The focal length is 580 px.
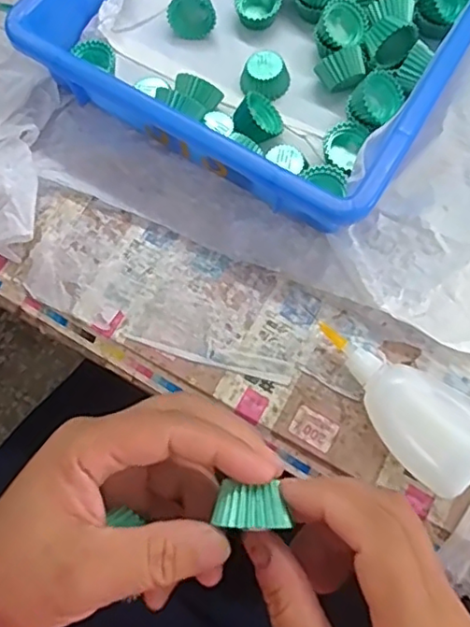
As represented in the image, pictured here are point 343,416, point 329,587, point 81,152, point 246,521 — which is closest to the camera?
point 246,521

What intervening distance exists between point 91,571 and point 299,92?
29.9cm

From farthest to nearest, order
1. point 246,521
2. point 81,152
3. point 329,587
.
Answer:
point 81,152 → point 329,587 → point 246,521

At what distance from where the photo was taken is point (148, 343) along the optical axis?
1.121ft

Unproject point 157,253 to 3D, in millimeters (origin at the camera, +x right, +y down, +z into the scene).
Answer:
(-47, -37, 356)

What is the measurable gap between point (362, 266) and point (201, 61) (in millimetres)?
186

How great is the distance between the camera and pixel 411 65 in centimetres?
34.8

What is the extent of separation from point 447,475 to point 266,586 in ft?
0.340

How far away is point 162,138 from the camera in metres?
0.360

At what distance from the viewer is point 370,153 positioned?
30.4 centimetres

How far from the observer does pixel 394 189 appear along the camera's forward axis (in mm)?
358

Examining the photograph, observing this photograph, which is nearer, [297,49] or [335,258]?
[335,258]

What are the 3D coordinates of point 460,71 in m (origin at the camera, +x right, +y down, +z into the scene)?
(0.148, -0.158, 0.365)

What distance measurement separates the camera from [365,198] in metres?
0.294

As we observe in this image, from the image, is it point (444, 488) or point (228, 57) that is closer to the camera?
point (444, 488)

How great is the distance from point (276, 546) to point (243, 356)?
10.7 cm

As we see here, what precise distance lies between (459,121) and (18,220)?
0.923 feet

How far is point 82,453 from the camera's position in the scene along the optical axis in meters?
0.249

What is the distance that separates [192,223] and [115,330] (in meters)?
0.079

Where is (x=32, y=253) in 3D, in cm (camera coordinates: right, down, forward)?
(-12.4, -3.7, 35.5)

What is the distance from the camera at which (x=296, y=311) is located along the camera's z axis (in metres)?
0.345

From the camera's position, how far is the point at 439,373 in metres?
0.335
